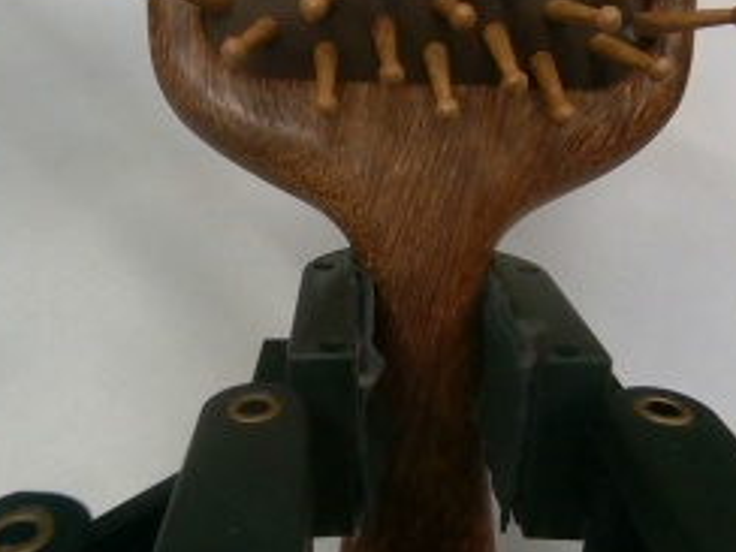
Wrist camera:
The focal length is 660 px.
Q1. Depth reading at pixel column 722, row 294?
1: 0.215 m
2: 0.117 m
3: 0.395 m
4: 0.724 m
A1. 1: 0.215 m

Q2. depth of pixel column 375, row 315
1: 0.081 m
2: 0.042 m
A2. 1: 0.081 m

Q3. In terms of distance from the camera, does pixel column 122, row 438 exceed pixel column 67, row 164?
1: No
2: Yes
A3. 1: No

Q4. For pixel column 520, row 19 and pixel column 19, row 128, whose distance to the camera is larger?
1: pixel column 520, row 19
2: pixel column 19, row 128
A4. 2: pixel column 19, row 128

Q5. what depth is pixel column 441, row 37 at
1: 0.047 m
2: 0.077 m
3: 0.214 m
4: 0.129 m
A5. 2: 0.077 m

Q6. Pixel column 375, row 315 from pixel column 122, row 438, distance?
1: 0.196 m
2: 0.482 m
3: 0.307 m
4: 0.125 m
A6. 4: 0.125 m

